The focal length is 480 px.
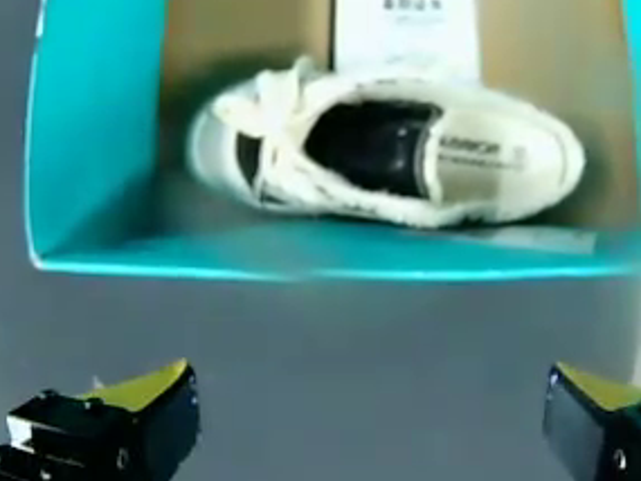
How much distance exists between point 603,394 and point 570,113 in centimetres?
29.4

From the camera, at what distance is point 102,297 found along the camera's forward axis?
1.230ft

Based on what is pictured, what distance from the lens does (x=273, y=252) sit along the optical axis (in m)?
0.22

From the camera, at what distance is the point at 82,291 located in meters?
0.38

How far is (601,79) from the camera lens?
0.31m

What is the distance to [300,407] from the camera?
1.192ft

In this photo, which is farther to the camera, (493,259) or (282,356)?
(282,356)

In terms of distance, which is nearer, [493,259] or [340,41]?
[493,259]

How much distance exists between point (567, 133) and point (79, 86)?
30.4 cm

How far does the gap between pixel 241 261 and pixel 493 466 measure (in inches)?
11.58

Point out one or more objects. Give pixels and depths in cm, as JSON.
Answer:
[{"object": "white shoe", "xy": [387, 151], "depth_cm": 26.2}, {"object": "white paper card", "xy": [403, 21], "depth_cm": 32.9}]

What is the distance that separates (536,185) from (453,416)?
0.632 feet

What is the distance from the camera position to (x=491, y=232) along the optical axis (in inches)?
10.12

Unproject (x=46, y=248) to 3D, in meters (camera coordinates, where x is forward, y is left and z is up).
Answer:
(0.219, 0.143, -0.006)

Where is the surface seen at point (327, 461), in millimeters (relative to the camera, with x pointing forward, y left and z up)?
(365, -2, -184)

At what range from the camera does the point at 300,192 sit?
0.26 meters

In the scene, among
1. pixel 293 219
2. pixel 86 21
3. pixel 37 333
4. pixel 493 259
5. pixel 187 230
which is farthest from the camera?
pixel 37 333

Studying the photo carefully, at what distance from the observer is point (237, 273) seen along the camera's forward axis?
199 mm
